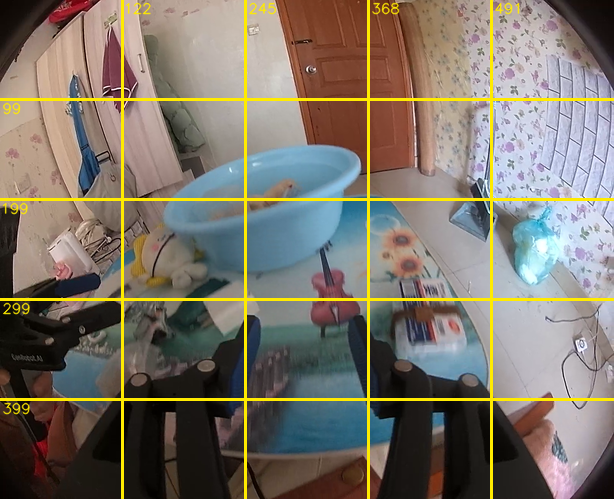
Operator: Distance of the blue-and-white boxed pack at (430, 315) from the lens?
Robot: The estimated depth of the blue-and-white boxed pack at (430, 315) from the camera is 15.0 cm.
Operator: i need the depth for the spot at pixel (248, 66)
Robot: The distance between the lens and the spot at pixel (248, 66) is 113.3 cm.
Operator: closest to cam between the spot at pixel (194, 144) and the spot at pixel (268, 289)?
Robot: Looking at the spot at pixel (194, 144) and the spot at pixel (268, 289), the camera sits closer to the spot at pixel (268, 289).
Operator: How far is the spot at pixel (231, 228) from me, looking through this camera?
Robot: The range from the camera to the spot at pixel (231, 228) is 18.4 cm.
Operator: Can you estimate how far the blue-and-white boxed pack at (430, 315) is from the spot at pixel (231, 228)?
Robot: The segment joining the spot at pixel (231, 228) and the blue-and-white boxed pack at (430, 315) has a length of 16.7 cm.
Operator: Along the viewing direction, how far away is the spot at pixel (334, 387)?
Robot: Measured from the camera, the spot at pixel (334, 387) is 15.6 cm away.
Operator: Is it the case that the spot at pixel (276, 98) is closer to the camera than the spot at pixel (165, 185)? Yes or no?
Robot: No.
